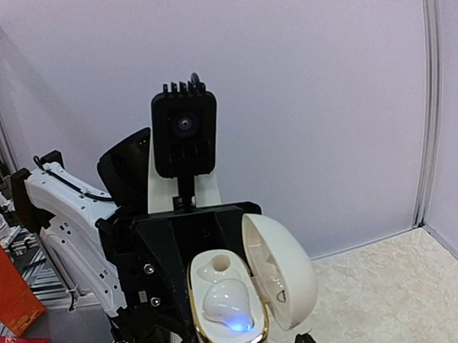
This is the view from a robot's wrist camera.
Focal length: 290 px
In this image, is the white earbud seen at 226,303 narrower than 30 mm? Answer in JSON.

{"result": true}

